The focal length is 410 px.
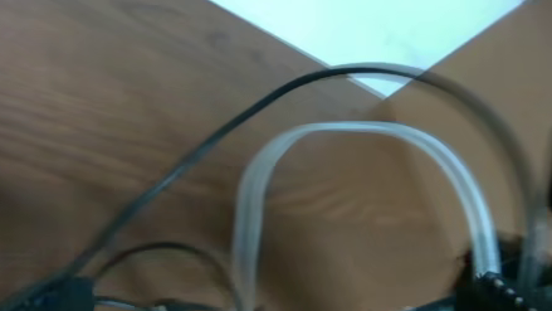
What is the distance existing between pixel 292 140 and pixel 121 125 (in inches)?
10.77

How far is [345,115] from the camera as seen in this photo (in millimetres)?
788

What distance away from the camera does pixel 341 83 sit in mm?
855

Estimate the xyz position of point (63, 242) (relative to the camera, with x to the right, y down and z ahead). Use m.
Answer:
(-0.161, 0.066, 0.310)

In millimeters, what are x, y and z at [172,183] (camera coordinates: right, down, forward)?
(-103, 28, 412)

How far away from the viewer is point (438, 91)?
92.0cm

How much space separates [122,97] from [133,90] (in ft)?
0.065

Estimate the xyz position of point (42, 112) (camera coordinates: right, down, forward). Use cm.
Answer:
(-19.9, -3.6, 34.6)

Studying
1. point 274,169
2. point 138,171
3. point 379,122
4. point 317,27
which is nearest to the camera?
point 138,171

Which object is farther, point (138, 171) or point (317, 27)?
point (317, 27)

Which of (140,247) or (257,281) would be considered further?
(257,281)

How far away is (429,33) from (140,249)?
2.387 ft

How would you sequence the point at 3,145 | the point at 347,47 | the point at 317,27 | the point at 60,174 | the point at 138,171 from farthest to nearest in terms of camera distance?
the point at 347,47, the point at 317,27, the point at 138,171, the point at 60,174, the point at 3,145

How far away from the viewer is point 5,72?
0.340 meters

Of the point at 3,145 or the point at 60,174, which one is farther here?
the point at 60,174

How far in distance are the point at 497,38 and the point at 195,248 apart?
2.556ft

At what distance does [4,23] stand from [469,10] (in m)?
0.786

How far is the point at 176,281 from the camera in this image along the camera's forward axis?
14.28 inches

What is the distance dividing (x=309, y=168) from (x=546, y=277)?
0.446 m

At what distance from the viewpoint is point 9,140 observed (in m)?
0.316

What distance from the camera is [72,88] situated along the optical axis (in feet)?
1.244

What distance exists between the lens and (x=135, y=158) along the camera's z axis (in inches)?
15.48

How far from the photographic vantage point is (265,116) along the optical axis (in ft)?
1.934
